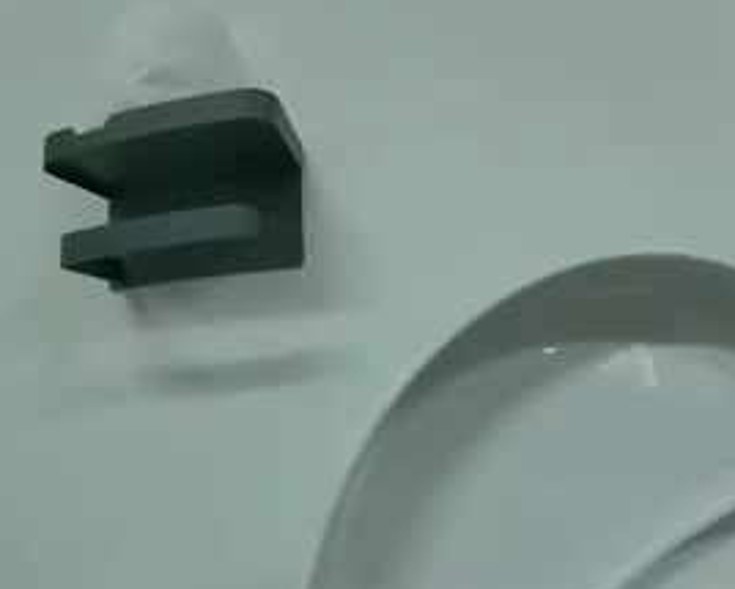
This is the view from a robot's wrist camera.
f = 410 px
> Depth ordering question: the dark bracket @ (185,187) in front of point (733,371) relative to the camera? (Y/N)
N
> Tell me the distance from the viewpoint to point (503,278). I need it in centimetres. Tell me briefly.
Somewhere near 33.5 cm.
> Find out if point (141,486) is farther than 90 cm from the camera
(Y/N)
N
> How much more distant from the viewpoint is point (283,228) than point (459,456)? I need it in centimetres. Tell me briefly.
20.1 cm.
> Report the depth value at point (667,343). I need it in centimetres. Tell me briefly.
15.7 cm.
> How far does the camera sit from point (651,324)? I need it in centimetres. Answer in a sentence.
It's about 15.6 cm away.
> What's the length of the vector from point (667,343) to the dark bracket @ (185,187)? I need it in centimetres. Tell me briefly.
35.9 cm or so.
